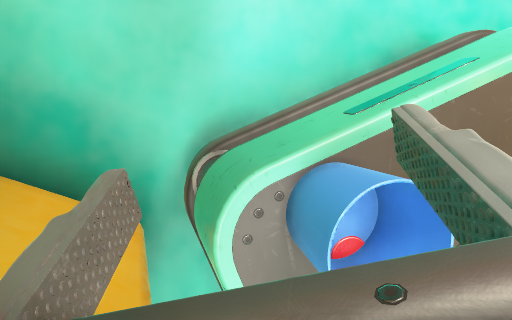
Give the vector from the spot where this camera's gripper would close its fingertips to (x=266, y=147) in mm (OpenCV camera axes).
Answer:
(7, -13, 209)

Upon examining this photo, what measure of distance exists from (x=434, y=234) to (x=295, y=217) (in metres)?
0.10

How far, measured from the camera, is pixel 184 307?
0.07 m

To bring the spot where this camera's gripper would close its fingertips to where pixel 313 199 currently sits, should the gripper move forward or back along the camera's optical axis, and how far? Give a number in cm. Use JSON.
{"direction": "forward", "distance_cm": 12.3}

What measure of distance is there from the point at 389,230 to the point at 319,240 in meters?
0.10

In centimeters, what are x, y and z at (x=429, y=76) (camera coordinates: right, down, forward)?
(16.2, -7.8, 41.7)

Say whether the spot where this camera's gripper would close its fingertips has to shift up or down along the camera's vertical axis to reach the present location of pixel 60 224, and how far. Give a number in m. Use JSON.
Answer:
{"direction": "down", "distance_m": 0.019}

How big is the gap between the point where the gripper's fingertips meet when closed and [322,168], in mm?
164

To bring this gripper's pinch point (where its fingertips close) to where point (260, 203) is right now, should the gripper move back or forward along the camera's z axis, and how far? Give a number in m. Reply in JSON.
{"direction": "forward", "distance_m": 0.161}

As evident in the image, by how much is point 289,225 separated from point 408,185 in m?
0.10

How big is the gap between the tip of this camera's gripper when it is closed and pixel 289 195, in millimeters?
170

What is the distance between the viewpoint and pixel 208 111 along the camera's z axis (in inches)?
22.78

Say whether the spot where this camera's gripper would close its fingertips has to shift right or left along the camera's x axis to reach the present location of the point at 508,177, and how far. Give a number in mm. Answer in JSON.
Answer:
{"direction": "right", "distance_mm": 59}

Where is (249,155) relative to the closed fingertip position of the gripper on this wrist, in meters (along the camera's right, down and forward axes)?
(-0.008, -0.006, 0.205)

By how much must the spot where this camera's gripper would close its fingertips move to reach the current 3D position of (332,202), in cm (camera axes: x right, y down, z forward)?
(4.7, 2.5, 9.8)

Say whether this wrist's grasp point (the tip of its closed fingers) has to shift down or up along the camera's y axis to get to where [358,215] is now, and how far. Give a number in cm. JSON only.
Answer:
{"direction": "down", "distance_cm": 4.3}

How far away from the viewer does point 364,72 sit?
0.63 m

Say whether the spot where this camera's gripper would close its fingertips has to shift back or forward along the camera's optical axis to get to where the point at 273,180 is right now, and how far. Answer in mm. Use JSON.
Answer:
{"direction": "forward", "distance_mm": 161}

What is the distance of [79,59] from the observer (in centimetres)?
52.6

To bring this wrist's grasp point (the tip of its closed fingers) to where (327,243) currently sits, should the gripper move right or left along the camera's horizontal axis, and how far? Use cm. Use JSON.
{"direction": "right", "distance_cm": 4.1}
